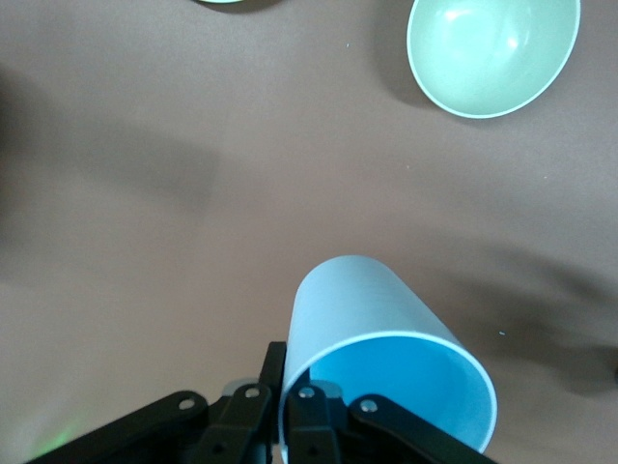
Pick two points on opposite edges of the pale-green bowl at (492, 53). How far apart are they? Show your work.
Real span ~ 12.8 cm
Edge pixels: (408, 59), (567, 59)
Apparent span = 567 - 408 = 159 px
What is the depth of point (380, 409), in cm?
10.9
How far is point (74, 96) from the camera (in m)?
0.400
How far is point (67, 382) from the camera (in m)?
0.542
